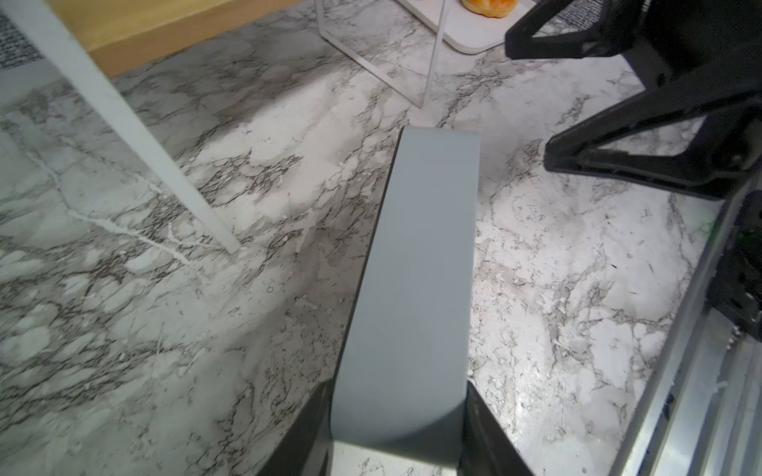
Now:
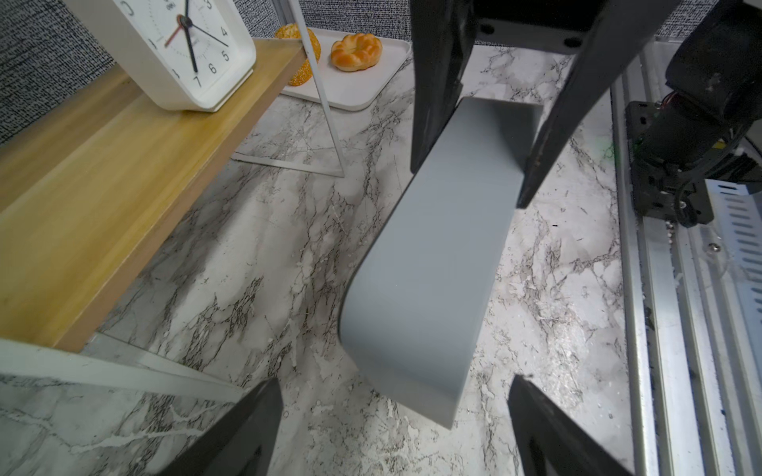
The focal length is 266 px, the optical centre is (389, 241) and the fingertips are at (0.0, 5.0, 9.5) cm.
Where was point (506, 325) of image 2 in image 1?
[518, 329]
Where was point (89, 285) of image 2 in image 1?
[146, 16]
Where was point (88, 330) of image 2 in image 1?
[129, 66]
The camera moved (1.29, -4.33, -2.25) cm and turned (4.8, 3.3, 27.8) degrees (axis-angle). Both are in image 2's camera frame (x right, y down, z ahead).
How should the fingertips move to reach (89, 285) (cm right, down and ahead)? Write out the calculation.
In image 1: (146, 16)
Lens distortion: small, but non-square pixels can throw off triangulation
Depth by eye ≈ 14.0 cm
Right of the camera ≈ -15.9 cm
Down from the camera ≈ 2.2 cm
From the fingertips = (right, down, depth) - fingertips = (-15.9, 2.2, 14.0) - (0.0, 5.0, 9.5) = (-15.9, -2.8, 4.5) cm
Would the fingertips close on that exact spot? no
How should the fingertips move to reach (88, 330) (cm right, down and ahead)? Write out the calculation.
In image 1: (129, 66)
Lens distortion: small, but non-square pixels can throw off triangulation
Depth by eye ≈ 13.6 cm
Right of the camera ≈ -15.5 cm
Down from the camera ≈ 4.2 cm
From the fingertips = (right, down, depth) - fingertips = (-15.5, 4.2, 13.6) - (0.0, 5.0, 9.5) = (-15.5, -0.8, 4.1) cm
Would the fingertips close on that exact spot? no
